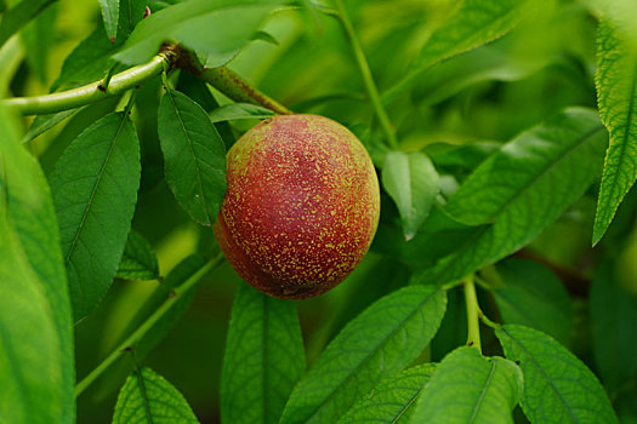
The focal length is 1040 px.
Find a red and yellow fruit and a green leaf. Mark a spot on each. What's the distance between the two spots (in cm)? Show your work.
Red and yellow fruit: pixel (299, 205), depth ≈ 32.2 cm
Green leaf: pixel (97, 205), depth ≈ 31.8 cm
Offset across the image ≈ 6.2 cm
Depth offset = 32.2 - 31.8 = 0.4 cm
Total distance = sqrt(offset across the image^2 + depth offset^2) = sqrt(6.2^2 + 0.4^2) = 6.2 cm
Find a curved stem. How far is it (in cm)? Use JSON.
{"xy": [146, 326], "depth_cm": 39.1}
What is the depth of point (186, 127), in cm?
32.5
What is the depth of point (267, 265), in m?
0.329
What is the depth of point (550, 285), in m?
0.440
